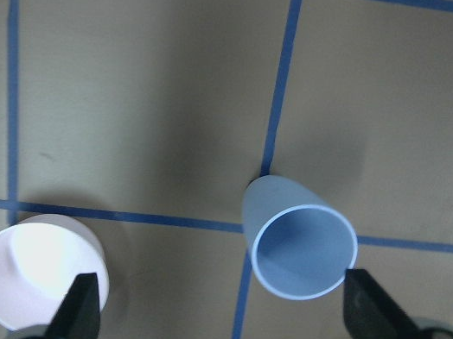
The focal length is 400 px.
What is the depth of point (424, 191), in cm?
41.7
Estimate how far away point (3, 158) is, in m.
0.393
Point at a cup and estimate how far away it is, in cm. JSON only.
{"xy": [303, 244], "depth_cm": 37.8}
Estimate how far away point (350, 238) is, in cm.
32.2
